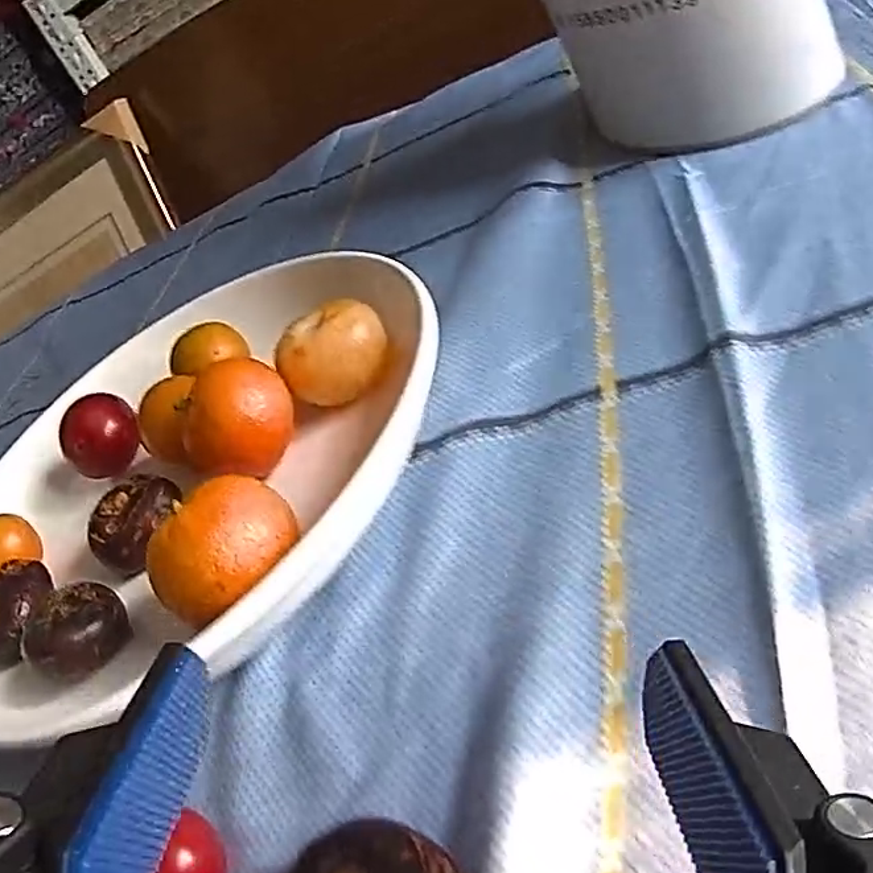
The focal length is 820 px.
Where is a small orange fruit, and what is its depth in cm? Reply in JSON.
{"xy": [229, 535], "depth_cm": 21.5}
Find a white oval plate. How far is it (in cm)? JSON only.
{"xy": [332, 445], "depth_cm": 29.3}
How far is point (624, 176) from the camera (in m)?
0.361
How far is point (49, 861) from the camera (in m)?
0.069
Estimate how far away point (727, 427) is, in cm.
21.9
